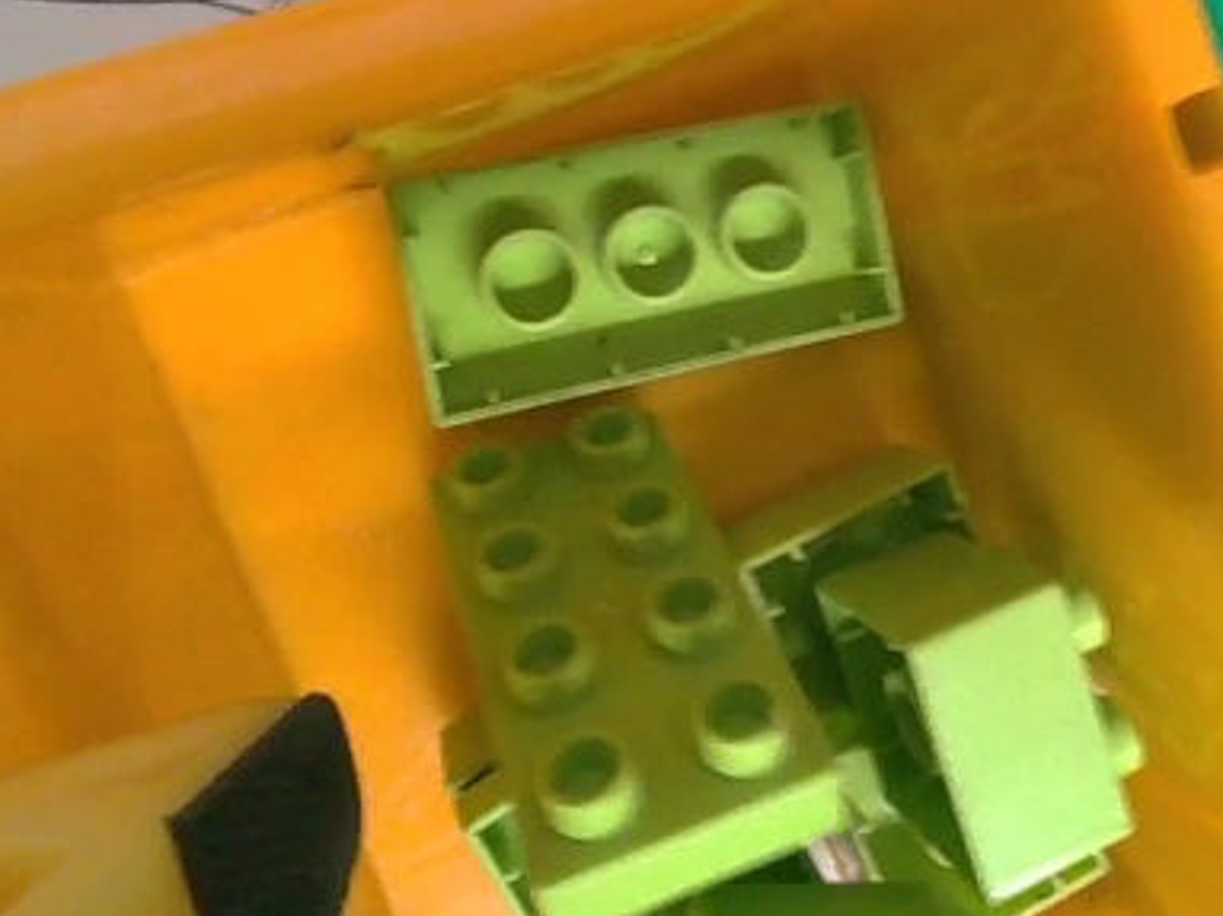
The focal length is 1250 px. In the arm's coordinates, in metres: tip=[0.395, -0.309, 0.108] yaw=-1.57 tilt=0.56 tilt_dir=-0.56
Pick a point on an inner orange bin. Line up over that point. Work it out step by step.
Inner orange bin: pixel (1106, 170)
Where the gripper would land: (692, 624)
Error right in the image ~ 0.036 m
Error up in the image ~ 0.047 m
Image right, in the arm's axes = (cos(yaw), sin(yaw)) = (cos(-1.57), sin(-1.57)) = (0.001, -1.000)
Image up, in the arm's axes = (-sin(yaw), cos(yaw)) = (1.000, 0.001)
Move = error right * image right + error up * image up = 0.036 * (0.001, -1.000) + 0.047 * (1.000, 0.001) = (0.047, -0.036) m
Goal = tip + move = (0.395, -0.309) + (0.047, -0.036) = (0.442, -0.345) m
Distance to move = sqrt(0.047**2 + (-0.036)**2) = 0.059 m
Lined up before moving (within 0.02 m)? 0.059 >= 0.02, so no
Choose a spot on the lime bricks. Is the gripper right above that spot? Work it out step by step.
Lime bricks: pixel (627, 633)
Where the gripper would land: (692, 624)
Error right in the image ~ -0.006 m
Error up in the image ~ -0.002 m
Image right, in the arm's axes = (cos(yaw), sin(yaw)) = (cos(-1.57), sin(-1.57)) = (0.001, -1.000)
Image up, in the arm's axes = (-sin(yaw), cos(yaw)) = (1.000, 0.001)
Move = error right * image right + error up * image up = -0.006 * (0.001, -1.000) + (-0.002) * (1.000, 0.001) = (-0.002, 0.006) m
Goal = tip + move = (0.395, -0.309) + (-0.002, 0.006) = (0.393, -0.303) m
Distance to move = sqrt((-0.002)**2 + 0.006**2) = 0.006 m
Lined up (within 0.02 m)? 0.006 < 0.02, so yes
